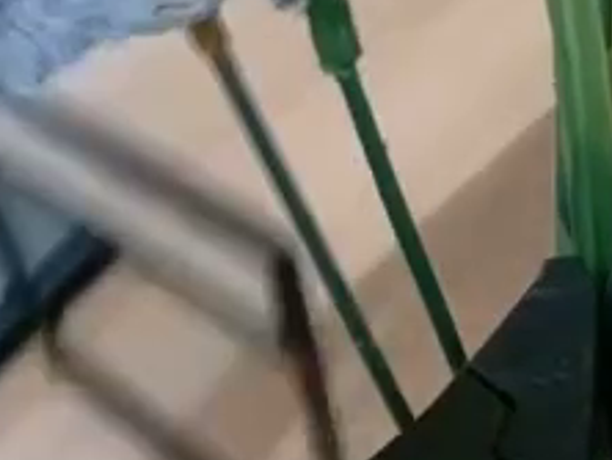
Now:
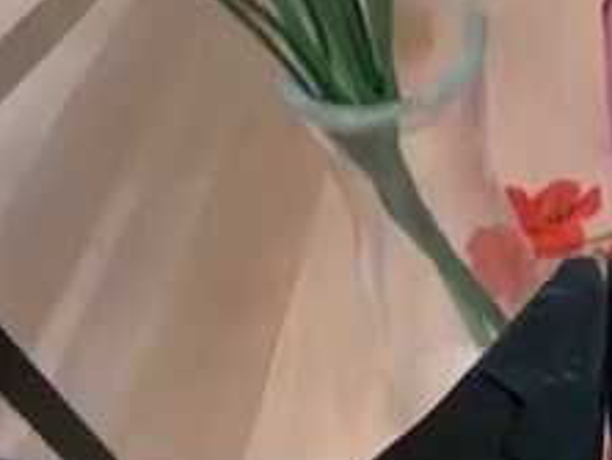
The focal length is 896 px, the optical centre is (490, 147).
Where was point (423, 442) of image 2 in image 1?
on the gripper
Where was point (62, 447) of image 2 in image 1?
out of view
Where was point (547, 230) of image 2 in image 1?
out of view
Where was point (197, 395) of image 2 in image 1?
out of view
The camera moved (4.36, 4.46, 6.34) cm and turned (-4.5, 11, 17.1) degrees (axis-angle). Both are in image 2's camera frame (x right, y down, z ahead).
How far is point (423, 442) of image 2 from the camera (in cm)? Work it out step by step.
In image 1: it moves with the camera, so can't triangulate
Depth by eye ≈ 6.3 cm
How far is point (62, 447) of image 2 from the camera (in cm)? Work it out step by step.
In image 1: out of view, so can't triangulate
Depth by eye ≈ 23.1 cm
